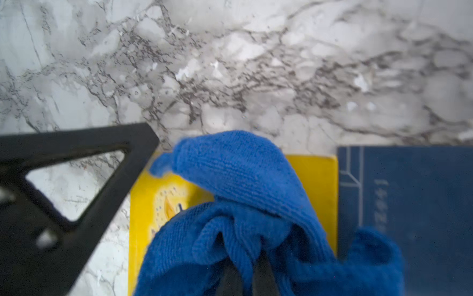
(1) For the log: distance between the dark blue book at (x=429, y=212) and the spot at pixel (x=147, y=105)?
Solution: Around 0.185 m.
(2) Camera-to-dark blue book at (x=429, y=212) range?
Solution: Around 0.079 m.
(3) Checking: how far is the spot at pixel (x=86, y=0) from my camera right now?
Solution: Around 0.178 m.
